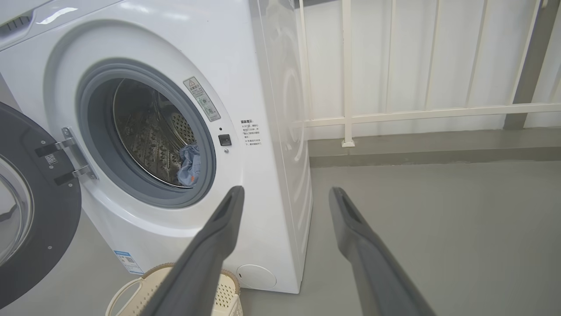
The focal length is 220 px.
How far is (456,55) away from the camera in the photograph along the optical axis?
1014 mm

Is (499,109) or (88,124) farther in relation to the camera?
(499,109)

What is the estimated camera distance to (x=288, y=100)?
50.9 cm

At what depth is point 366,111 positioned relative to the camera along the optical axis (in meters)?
1.269

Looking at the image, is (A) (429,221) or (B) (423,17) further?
(B) (423,17)

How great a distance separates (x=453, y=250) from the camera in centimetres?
63.4

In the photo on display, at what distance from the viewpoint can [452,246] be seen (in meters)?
0.648

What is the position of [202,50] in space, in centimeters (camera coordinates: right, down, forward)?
(-11.5, -18.9, 32.5)

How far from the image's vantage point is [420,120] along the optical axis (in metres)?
1.249

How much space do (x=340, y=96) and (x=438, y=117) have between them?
57.7 cm

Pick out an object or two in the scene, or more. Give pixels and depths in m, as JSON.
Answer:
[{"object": "white railing", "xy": [416, 114], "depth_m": 1.140}]

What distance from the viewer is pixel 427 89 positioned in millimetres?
1081

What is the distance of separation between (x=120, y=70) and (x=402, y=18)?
122.7cm

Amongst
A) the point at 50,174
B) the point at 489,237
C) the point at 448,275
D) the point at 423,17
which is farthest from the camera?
the point at 423,17

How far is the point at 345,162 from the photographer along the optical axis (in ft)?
3.954

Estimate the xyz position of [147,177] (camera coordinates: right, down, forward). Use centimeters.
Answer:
(-36.5, 0.7, 59.9)

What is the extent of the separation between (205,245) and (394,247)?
29.64 inches

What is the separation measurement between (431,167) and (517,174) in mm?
334
